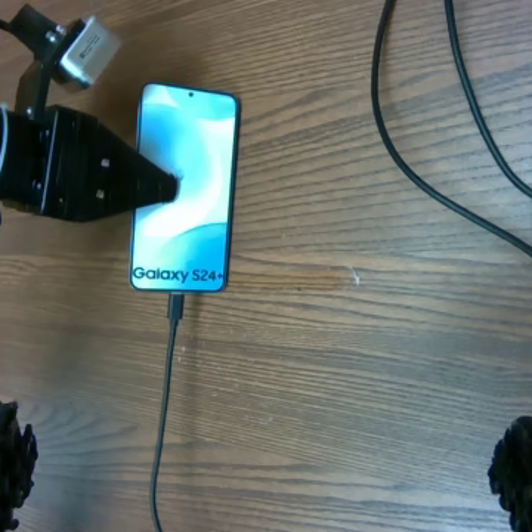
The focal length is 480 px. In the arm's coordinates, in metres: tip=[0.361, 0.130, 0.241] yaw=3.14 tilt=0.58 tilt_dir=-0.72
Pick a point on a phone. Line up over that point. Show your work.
Phone: pixel (188, 117)
Going straight down, the gripper lands at: (443, 299)
Offset right in the picture ≈ -0.191 m
Offset up in the picture ≈ 0.134 m
Picture right, in the arm's axes = (cos(yaw), sin(yaw)) = (cos(3.14), sin(3.14)) = (-1.000, 0.002)
Picture up, in the arm's axes = (-sin(yaw), cos(yaw)) = (-0.002, -1.000)
Move = offset right × picture right + offset up × picture up = -0.191 × (-1.000, 0.002) + 0.134 × (-0.002, -1.000) = (0.191, -0.134) m
Goal = tip + move = (0.361, 0.130) + (0.191, -0.134) = (0.552, -0.004) m
Length of the move = √(0.191² + (-0.134)²) = 0.233 m
Lined up already (within 0.02 m)? 0.233 ≥ 0.02, so no
